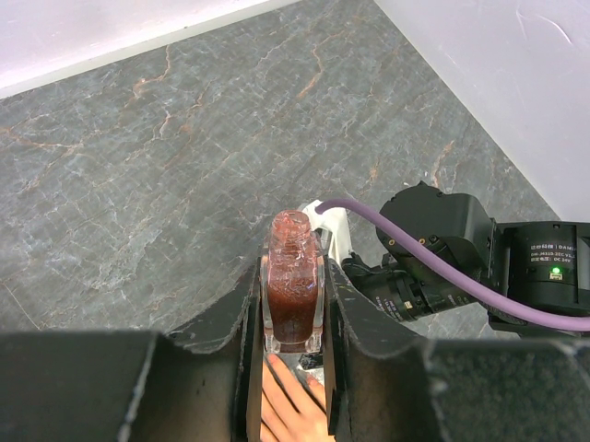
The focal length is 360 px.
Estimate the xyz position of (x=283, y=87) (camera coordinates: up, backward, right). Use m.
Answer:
(0.214, -0.569, -0.027)

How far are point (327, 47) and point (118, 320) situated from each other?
0.537 meters

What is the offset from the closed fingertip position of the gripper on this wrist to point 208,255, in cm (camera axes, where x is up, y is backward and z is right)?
(-2.2, -29.7, -11.2)

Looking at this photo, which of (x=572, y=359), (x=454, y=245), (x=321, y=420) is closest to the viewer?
(x=572, y=359)

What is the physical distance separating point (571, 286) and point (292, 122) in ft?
1.373

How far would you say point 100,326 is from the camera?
38.7 centimetres

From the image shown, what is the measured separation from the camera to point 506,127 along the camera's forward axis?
67.9 centimetres

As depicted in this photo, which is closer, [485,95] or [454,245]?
[454,245]

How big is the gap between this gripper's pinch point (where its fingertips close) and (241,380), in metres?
0.078

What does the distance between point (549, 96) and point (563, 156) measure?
11.1cm

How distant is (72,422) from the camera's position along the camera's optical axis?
0.096 ft

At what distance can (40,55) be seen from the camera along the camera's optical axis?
0.458 meters

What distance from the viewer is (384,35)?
68.0 centimetres

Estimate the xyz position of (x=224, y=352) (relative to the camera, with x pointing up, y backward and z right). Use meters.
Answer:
(-0.022, -0.061, -0.013)

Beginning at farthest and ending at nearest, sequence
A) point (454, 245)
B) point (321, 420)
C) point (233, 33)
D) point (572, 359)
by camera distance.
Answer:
point (233, 33) > point (321, 420) > point (454, 245) > point (572, 359)

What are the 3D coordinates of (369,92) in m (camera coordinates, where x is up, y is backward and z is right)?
(0.223, -0.617, 0.118)

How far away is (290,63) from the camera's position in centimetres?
59.1

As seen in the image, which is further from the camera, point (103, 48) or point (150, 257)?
point (103, 48)

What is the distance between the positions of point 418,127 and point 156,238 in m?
0.462

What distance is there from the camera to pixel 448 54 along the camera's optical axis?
697 millimetres

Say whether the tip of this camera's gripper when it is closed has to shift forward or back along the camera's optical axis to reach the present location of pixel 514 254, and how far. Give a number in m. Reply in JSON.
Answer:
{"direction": "forward", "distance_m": 0.115}

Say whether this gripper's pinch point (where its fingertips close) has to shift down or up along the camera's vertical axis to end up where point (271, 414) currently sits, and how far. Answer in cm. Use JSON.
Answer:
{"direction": "down", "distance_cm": 19.0}

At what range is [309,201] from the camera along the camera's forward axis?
20.17 inches

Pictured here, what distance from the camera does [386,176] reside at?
1.858 feet

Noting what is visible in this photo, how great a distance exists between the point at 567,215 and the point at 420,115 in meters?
0.353

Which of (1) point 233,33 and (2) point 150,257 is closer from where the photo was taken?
(2) point 150,257

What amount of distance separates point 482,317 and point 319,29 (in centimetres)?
54.9
